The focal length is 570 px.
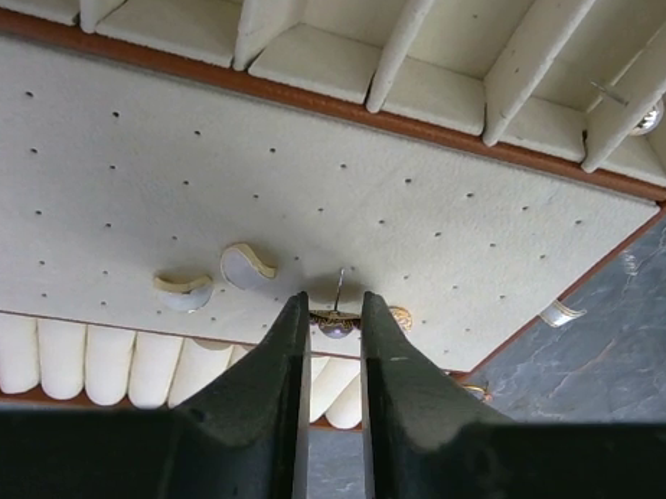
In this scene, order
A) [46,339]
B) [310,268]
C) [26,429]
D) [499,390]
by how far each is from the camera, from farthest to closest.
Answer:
1. [499,390]
2. [46,339]
3. [310,268]
4. [26,429]

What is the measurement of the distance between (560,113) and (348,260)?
0.192 ft

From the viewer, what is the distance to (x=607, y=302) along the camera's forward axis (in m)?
0.205

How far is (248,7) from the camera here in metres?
0.088

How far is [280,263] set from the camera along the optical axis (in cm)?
13.9

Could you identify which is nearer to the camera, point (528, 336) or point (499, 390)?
point (528, 336)

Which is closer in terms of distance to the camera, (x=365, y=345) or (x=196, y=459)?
(x=196, y=459)

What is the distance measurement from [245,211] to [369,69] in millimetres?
40

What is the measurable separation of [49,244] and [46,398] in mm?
92

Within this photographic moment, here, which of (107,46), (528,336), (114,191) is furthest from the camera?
(528,336)

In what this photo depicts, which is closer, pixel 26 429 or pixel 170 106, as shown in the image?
pixel 26 429

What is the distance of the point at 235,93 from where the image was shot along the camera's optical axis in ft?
0.325

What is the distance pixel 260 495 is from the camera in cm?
5.5

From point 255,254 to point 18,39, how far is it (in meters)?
0.066

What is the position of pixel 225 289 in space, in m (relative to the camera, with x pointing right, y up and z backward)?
(-0.028, -0.010, -0.147)

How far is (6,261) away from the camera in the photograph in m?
0.135

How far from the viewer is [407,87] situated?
0.107 meters

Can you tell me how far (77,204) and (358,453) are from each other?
0.837ft

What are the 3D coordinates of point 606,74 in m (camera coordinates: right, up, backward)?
(0.058, 0.037, -0.116)

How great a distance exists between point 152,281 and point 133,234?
1.9 cm

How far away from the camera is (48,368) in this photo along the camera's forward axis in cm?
18.2

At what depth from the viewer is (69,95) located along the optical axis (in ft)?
0.321

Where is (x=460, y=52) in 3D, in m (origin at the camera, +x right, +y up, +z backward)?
(0.026, 0.040, -0.114)
